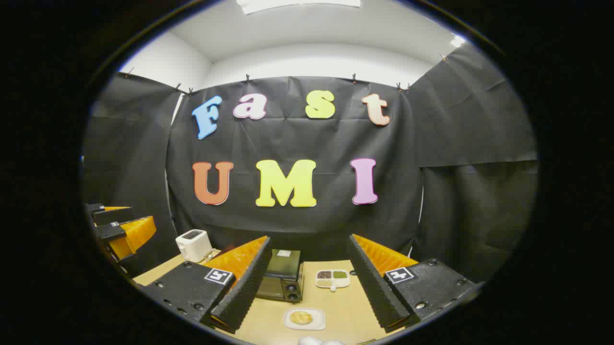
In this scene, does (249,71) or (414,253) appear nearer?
(414,253)

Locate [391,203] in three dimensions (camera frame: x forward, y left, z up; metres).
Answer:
(0.858, -0.533, -0.205)

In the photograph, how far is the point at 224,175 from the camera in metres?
0.855

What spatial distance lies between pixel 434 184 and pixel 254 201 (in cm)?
111.6

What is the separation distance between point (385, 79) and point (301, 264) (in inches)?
62.27

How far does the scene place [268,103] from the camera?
3.012ft

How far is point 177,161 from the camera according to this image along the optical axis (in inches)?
28.38

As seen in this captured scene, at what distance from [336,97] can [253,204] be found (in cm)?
98.2

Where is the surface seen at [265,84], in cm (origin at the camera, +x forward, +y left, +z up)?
(91.6, 31.4, 76.6)

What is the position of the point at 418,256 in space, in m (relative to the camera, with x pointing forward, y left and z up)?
(0.703, -0.761, -0.632)

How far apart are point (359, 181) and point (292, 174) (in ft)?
1.296

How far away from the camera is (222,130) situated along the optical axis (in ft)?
2.850

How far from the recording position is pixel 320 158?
2.964ft

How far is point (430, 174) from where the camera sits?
0.747 m

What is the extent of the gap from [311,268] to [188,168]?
1005 millimetres

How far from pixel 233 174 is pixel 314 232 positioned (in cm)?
62.6

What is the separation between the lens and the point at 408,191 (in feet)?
2.788

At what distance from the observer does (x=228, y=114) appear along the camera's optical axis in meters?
0.882

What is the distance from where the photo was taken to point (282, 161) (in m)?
0.896
